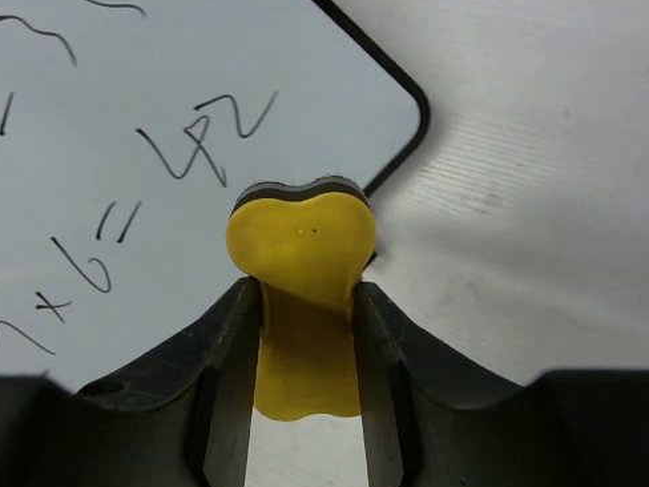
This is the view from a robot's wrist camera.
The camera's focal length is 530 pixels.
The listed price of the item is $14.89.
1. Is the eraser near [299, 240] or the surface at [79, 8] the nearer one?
The eraser near [299, 240] is in front.
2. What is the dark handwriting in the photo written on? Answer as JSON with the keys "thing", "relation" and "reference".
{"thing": "handwriting", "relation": "on", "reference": "whiteboard"}
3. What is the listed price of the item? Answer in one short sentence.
The listed price is $14.89.
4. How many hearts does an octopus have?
Three hearts
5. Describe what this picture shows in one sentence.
A black two-fingered gripper holds a yellow bone-shaped eraser near the corner of a black-edged whiteboard with writing on it, over a pale surface.
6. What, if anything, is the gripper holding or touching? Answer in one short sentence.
The gripper is holding a yellow, bone-shaped eraser with a dark layer on its underside.
